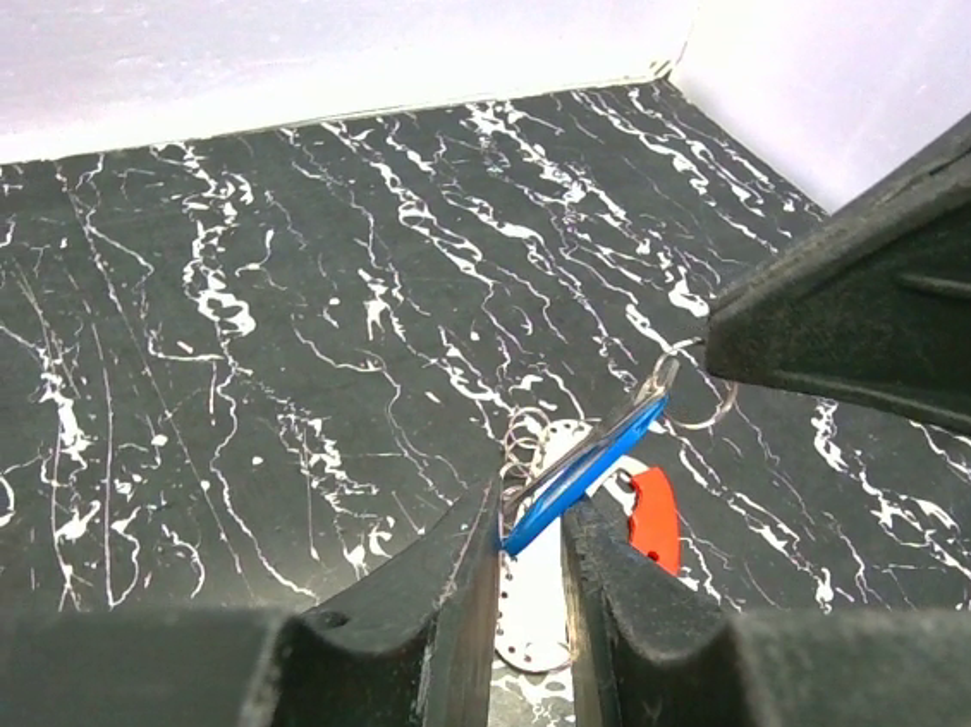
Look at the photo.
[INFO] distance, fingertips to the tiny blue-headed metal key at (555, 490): 13 mm
